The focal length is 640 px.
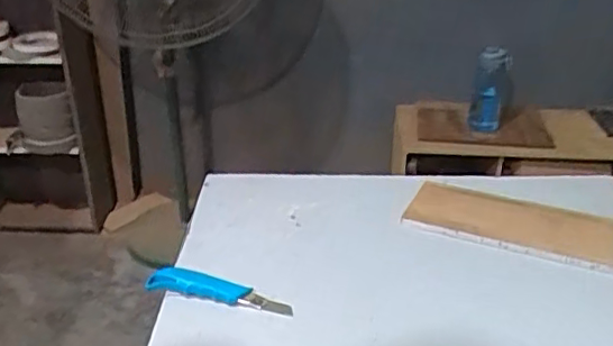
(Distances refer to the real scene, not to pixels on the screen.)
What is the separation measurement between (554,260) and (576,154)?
4.967 feet

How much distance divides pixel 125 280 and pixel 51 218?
0.58m

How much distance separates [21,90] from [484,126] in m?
1.76

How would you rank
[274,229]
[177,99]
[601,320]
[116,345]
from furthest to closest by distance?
[177,99], [116,345], [274,229], [601,320]

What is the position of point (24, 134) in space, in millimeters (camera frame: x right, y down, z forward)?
(-1115, -153, 2542)

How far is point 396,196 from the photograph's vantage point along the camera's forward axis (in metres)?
1.01

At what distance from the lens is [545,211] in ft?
3.18

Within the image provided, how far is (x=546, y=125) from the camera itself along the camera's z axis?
2213mm

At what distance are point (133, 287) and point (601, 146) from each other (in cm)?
169.9

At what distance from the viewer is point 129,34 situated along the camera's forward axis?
218.5 cm

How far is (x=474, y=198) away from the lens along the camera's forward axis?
1.02 metres

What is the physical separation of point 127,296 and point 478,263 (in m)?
1.63

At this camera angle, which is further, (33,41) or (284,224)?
(33,41)

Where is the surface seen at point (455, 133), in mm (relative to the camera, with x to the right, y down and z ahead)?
(522, -140, 2259)

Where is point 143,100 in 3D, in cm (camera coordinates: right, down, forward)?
(-73.2, -32.4, 288.3)

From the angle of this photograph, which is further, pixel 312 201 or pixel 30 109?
pixel 30 109

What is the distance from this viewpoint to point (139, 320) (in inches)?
84.91

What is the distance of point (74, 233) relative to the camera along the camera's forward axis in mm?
2652

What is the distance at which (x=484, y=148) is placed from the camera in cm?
226.4

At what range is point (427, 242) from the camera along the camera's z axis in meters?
0.94

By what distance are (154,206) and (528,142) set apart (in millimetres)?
1490

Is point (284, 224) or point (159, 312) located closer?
point (159, 312)

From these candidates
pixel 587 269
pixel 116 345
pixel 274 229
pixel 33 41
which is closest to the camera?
pixel 587 269
